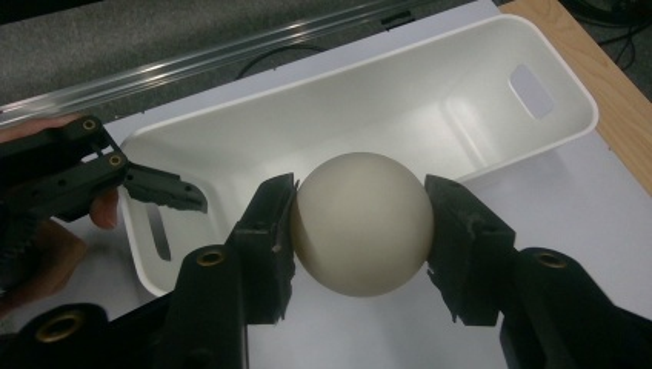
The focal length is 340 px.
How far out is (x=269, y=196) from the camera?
0.089 metres

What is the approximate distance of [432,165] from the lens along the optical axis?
11.50 inches

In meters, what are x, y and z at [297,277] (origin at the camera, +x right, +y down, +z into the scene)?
(-0.021, 0.072, 0.257)

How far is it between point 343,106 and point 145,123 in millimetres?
186

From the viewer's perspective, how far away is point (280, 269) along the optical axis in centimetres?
7.8

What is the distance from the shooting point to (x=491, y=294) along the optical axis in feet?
0.242

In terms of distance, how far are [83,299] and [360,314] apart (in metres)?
0.209

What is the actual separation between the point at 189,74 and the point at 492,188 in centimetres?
113.3

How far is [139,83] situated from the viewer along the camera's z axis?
113.5 centimetres

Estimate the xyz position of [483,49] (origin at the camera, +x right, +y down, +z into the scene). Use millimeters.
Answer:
(120, -102, 252)

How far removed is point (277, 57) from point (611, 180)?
109.6 cm

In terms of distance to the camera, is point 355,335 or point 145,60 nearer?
point 355,335

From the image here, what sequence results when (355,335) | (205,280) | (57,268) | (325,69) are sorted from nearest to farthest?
1. (205,280)
2. (57,268)
3. (355,335)
4. (325,69)

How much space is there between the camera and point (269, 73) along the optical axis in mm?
327

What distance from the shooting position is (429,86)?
28.1cm

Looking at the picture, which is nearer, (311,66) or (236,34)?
(311,66)

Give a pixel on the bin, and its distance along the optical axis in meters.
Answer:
(369,99), 0.260 meters

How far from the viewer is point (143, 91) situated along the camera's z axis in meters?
1.136
